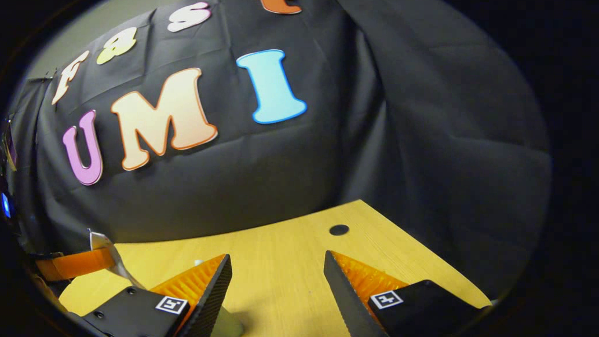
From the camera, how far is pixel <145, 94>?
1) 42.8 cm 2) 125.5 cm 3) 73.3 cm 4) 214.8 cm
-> 1)
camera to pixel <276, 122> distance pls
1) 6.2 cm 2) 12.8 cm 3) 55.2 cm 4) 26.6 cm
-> 3)
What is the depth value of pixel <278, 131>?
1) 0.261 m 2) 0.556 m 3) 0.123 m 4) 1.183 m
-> 2)
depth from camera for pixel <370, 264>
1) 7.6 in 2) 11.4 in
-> 2)
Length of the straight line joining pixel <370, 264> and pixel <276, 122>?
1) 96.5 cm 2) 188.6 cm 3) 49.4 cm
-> 3)
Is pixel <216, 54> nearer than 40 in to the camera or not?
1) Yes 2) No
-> 1)
